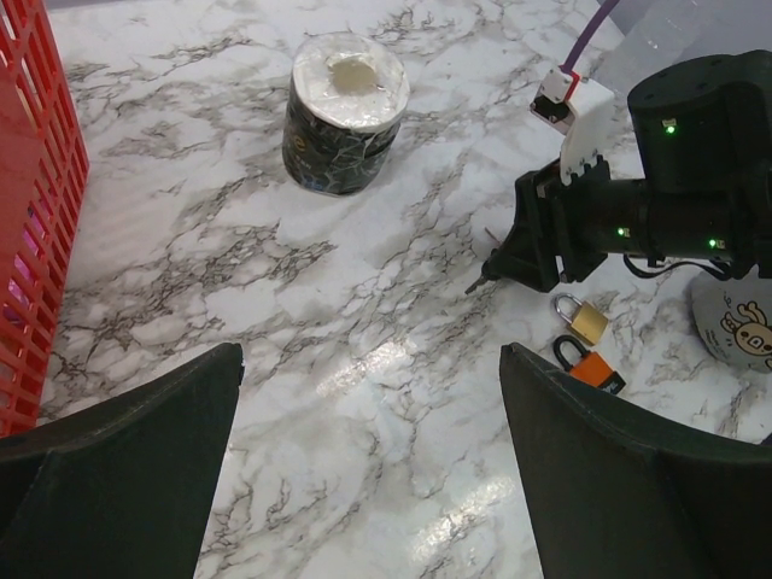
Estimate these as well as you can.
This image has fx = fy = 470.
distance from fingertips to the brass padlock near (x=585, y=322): 14.9 inches
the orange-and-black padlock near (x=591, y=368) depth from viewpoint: 17.5 inches
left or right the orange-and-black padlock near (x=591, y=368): right
